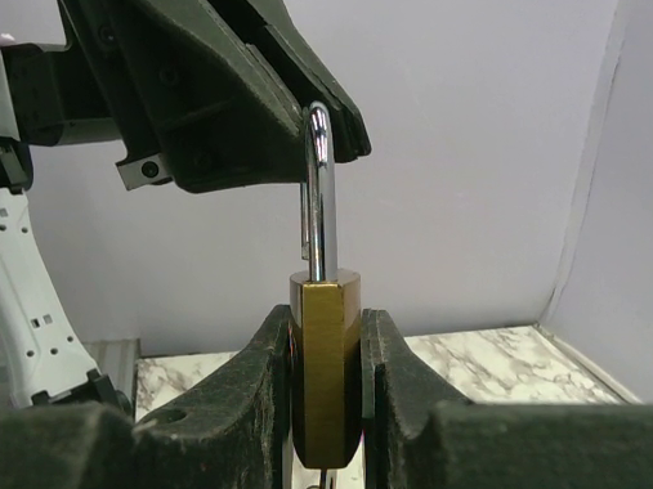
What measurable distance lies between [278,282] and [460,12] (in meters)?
0.488

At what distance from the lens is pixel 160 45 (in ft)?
0.554

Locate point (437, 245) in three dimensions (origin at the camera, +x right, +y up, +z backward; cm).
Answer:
(19.1, -0.1, -86.6)

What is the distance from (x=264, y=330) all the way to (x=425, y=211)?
2.426 ft

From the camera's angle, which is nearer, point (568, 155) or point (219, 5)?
point (219, 5)

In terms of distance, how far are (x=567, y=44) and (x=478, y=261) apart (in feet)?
1.263

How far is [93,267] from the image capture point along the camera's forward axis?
2.400 ft

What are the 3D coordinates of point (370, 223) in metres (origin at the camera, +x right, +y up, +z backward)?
(0.071, 0.034, -0.816)

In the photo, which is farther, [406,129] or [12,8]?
[406,129]

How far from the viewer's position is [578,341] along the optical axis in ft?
2.966

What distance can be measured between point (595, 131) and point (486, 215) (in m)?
0.238

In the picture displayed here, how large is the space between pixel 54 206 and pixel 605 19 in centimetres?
87.0

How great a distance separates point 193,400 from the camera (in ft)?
0.267

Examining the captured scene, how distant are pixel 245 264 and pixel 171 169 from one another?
616 millimetres

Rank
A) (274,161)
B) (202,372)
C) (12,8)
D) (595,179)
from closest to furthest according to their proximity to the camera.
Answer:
(274,161) < (12,8) < (202,372) < (595,179)

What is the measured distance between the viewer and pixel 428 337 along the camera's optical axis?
34.75 inches

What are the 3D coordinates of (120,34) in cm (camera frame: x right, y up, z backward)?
(-6.6, 6.8, -16.7)

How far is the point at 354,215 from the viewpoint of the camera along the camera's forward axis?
2.638 ft

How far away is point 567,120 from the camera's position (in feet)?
2.749

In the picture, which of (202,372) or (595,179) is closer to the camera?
(202,372)

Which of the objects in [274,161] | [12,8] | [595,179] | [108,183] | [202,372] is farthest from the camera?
[595,179]

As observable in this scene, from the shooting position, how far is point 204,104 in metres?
0.166

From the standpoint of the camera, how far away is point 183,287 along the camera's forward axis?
2.551 feet
